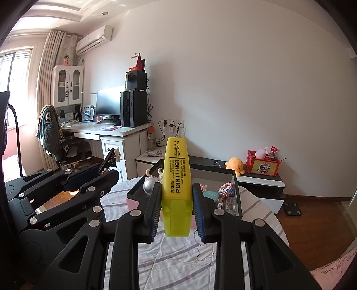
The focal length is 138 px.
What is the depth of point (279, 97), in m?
1.042
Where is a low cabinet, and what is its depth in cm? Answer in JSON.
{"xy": [263, 180], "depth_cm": 104.0}
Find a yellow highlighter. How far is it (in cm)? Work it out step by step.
Pixel: (176, 176)
Edge pixels: (162, 187), (191, 187)
Size in the image = 191 - 162 = 29 px
Physical size ≈ 2.2 cm
Depth = focal length × physical size / size in the image = 138 × 2.2 / 29 = 10.5 cm
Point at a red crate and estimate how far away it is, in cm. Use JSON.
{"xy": [264, 166], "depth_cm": 111.4}
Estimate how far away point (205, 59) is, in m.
1.182
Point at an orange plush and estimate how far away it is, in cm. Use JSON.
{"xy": [235, 165], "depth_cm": 113.3}
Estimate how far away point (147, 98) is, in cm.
149.6
